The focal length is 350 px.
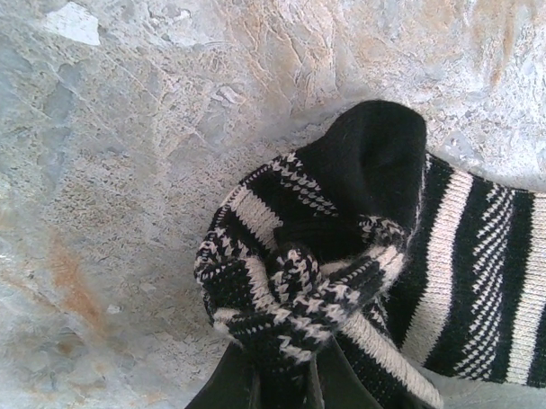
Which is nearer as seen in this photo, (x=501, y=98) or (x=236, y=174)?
(x=236, y=174)

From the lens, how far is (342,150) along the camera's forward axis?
0.093 meters

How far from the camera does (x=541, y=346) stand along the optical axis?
137 millimetres

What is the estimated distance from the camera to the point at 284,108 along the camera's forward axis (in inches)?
4.13

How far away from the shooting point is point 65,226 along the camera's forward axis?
0.299ft

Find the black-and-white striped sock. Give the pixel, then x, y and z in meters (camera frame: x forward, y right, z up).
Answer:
[350, 230], at (0.095, 0.021, -0.007)

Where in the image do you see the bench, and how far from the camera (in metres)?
(125,167), 0.093 metres

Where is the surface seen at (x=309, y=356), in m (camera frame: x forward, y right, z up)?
(0.068, 0.007, -0.029)

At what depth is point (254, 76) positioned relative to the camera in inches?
3.92

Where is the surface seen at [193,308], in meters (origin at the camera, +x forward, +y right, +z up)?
(0.109, -0.024, -0.032)

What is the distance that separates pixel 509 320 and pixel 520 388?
89 mm

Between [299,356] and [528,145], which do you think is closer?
[299,356]

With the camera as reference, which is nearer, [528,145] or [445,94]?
[445,94]

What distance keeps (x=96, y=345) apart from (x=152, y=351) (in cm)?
1.6

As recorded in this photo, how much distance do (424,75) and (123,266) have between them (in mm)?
114

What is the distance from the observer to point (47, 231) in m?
0.090

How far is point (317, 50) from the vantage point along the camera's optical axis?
10.4cm

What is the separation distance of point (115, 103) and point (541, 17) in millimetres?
156

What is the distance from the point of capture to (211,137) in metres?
0.099
